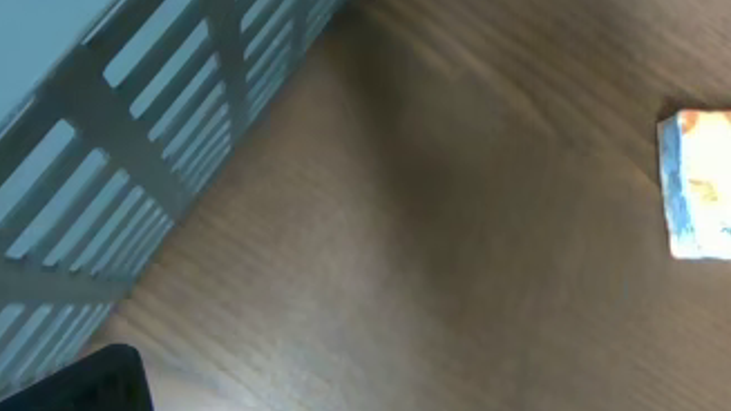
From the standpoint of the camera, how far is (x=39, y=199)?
0.529 ft

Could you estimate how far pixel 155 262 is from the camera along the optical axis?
346 millimetres

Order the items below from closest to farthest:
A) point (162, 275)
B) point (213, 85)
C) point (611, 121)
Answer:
point (213, 85), point (162, 275), point (611, 121)

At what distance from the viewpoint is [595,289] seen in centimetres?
35.7

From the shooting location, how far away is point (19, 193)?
0.152m

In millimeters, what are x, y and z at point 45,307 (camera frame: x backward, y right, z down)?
(-226, -88, 28)

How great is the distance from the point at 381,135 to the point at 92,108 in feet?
0.725

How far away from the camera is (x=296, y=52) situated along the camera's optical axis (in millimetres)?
320

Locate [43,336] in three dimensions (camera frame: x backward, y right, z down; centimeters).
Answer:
(-24.7, -9.7, 3.9)

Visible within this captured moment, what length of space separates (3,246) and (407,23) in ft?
0.840

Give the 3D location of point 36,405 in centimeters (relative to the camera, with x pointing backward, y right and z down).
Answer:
(-8.5, -3.4, 2.1)

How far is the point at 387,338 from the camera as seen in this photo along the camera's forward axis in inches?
13.68

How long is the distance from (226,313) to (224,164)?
0.069 m

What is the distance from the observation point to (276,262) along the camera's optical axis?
350 millimetres

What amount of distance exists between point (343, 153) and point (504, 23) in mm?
112

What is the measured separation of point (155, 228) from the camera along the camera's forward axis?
293 mm

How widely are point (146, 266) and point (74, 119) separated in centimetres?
20.6

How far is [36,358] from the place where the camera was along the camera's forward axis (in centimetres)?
26.6

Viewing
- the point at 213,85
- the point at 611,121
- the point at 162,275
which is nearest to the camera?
the point at 213,85

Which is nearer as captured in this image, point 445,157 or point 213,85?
point 213,85

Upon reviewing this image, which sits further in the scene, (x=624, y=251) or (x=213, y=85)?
(x=624, y=251)

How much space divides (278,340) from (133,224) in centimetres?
10.9
